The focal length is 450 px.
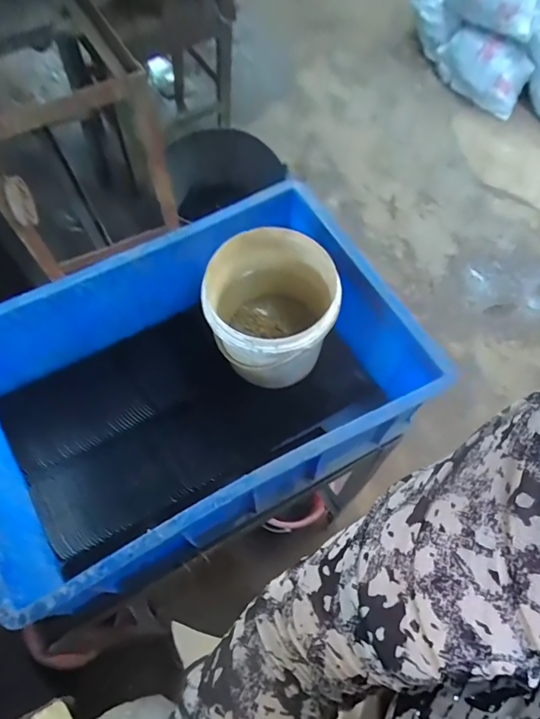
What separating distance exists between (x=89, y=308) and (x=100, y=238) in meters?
0.804

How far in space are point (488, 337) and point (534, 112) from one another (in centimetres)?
131.4

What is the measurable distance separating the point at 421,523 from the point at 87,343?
0.595 meters

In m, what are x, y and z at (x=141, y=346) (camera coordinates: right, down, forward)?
(-0.185, -0.010, 0.670)

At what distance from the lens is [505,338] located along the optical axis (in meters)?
1.588

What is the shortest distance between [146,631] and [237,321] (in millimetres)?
745

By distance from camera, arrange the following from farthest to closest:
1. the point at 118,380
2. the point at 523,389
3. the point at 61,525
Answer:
1. the point at 523,389
2. the point at 118,380
3. the point at 61,525

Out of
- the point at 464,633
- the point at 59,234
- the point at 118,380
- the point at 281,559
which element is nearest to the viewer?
the point at 464,633

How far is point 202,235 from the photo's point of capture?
61.7cm

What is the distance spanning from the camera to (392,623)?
169mm

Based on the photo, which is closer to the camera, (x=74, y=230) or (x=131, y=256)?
(x=131, y=256)

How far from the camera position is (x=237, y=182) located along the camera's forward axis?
1.575 meters

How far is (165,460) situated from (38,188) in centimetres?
133.3

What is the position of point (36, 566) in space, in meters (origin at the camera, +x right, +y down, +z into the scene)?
(-0.258, 0.232, 0.471)

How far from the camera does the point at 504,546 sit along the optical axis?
14.5 centimetres

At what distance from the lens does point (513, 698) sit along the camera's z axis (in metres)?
0.155

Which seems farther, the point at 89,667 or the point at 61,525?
the point at 89,667

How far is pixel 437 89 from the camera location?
244.9cm

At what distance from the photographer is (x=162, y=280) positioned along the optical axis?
2.145 feet

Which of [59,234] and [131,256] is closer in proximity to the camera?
[131,256]

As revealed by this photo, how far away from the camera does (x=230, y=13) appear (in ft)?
4.920

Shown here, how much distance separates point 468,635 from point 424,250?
1717 mm

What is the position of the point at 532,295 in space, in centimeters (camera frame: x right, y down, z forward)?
(99.6, -22.1, 177.0)
